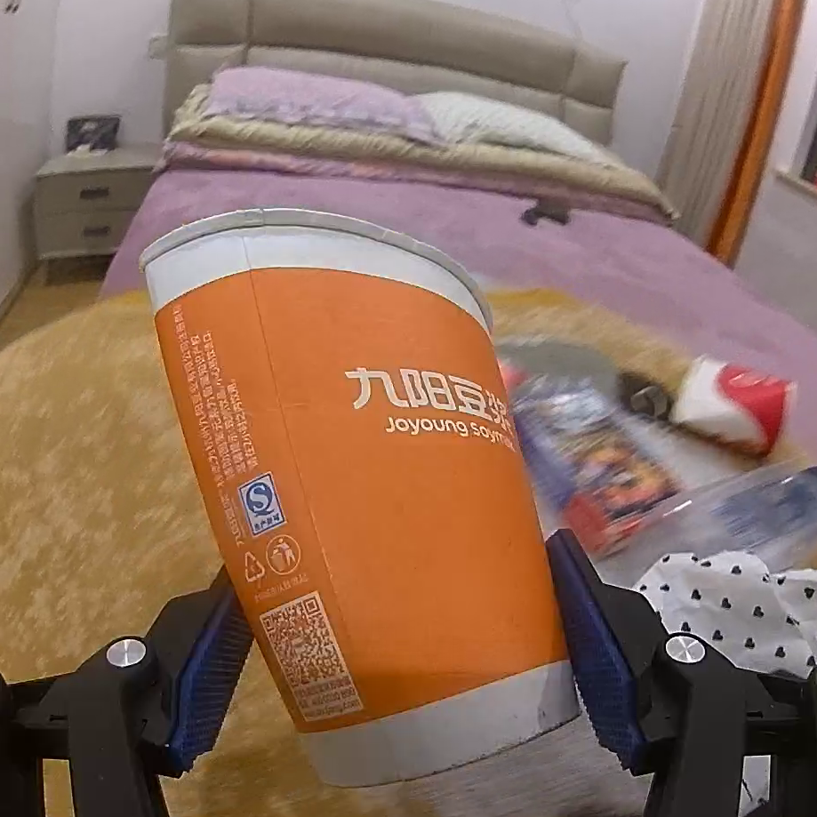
Zoomed in at the bottom of this image and scrolling up, which of the heart-print wrapper near 748,611 or the red-and-white cup near 734,402 comes into view first?
A) the red-and-white cup
B) the heart-print wrapper
B

Which direction should the red-and-white cup near 734,402 be pushed, away from the camera or toward the camera, so it ends up the same distance from the lens as the heart-print wrapper near 748,611?
A) toward the camera
B) away from the camera
A

If someone at the camera is told to take the leftmost of the two, which do they pick, the heart-print wrapper near 748,611 or the orange soymilk cup near 356,477?
A) the heart-print wrapper
B) the orange soymilk cup
B

If the wrist camera were rolled a full turn about its viewing axis before the shot, which side of the orange soymilk cup near 356,477 would the red-and-white cup near 734,402 appear on, left or right?
A) right
B) left
A

Suppose scene points in front of the lens get negative z values. Which object's z is the maximum of the two, the orange soymilk cup near 356,477 or the red-and-white cup near 734,402?
A) the red-and-white cup
B) the orange soymilk cup
B

